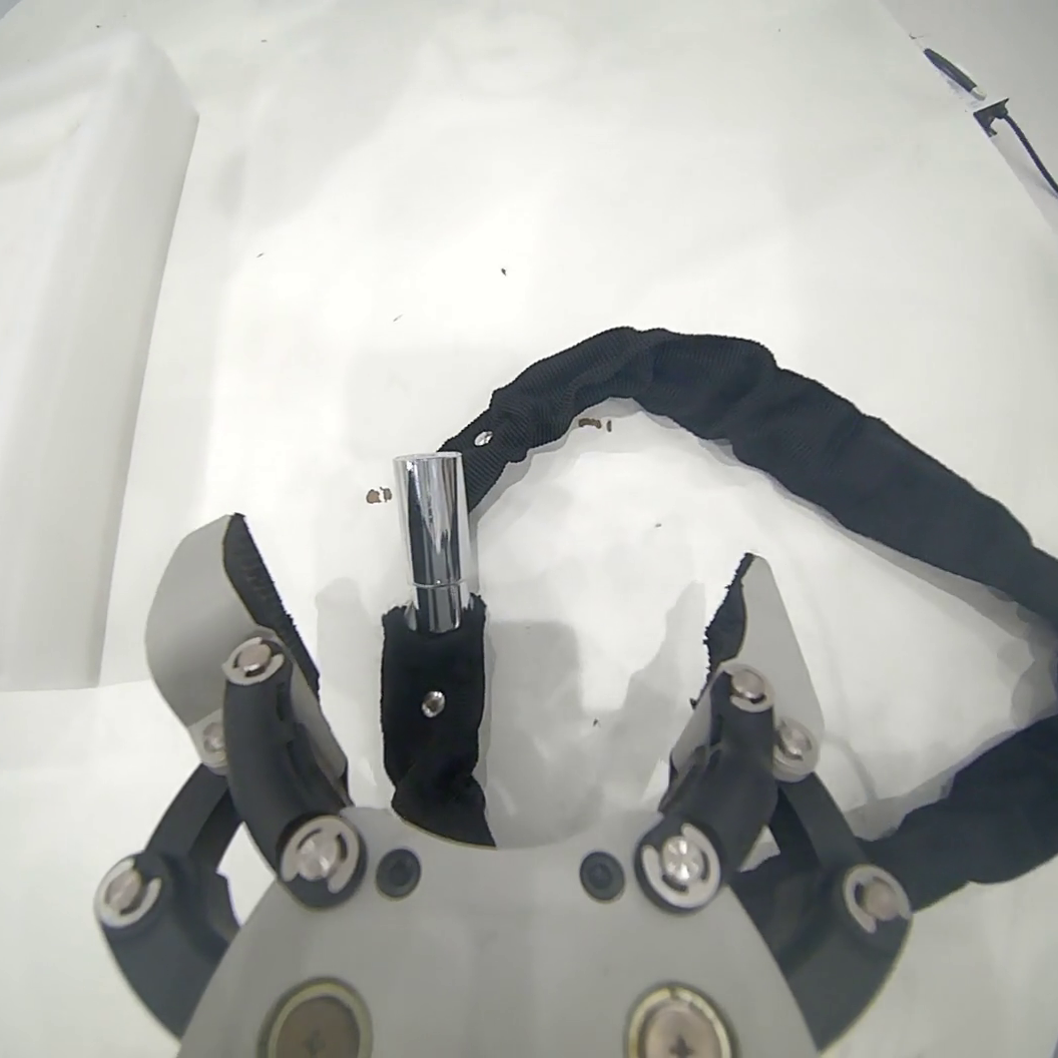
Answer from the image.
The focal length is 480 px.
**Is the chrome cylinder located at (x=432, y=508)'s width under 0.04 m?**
Yep

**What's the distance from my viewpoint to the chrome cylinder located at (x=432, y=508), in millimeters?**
Roughly 129 mm from the viewpoint.

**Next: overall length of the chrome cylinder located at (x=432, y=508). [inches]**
I make the chrome cylinder located at (x=432, y=508) about 2 in.

